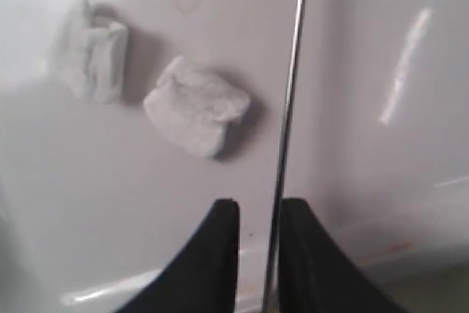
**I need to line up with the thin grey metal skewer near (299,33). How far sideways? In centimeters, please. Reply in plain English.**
The horizontal offset in the image from the tool tip to the thin grey metal skewer near (299,33) is 1.2 cm to the right.

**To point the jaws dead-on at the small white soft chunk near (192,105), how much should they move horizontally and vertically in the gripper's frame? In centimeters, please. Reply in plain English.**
The in-plane displacement from the gripper axis to the small white soft chunk near (192,105) amounts to 2.0 cm to the left and 2.4 cm up.

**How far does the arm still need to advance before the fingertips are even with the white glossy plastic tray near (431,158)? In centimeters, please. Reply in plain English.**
Projected onto the approach axis, the distance from the fingertips to the white glossy plastic tray near (431,158) comes to 1.9 cm.

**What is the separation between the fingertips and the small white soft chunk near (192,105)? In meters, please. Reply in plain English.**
Measured from the fingertips, the small white soft chunk near (192,105) is 0.042 m away.

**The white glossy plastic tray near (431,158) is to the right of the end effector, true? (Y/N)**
Y

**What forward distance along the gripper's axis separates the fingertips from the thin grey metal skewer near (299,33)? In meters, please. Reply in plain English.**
The forward offset of the thin grey metal skewer near (299,33) from the gripper's fingertips along the tool axis is 0.035 m.

